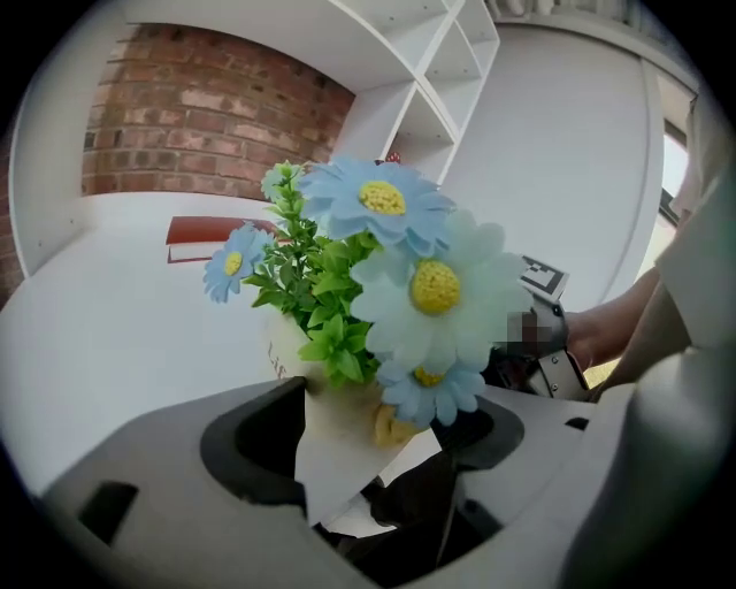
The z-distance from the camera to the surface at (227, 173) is 35.6 centimetres.
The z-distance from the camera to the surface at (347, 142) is 40.4 centimetres.
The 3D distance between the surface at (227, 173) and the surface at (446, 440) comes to 67.9 centimetres.
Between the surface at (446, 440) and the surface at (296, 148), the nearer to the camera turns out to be the surface at (446, 440).
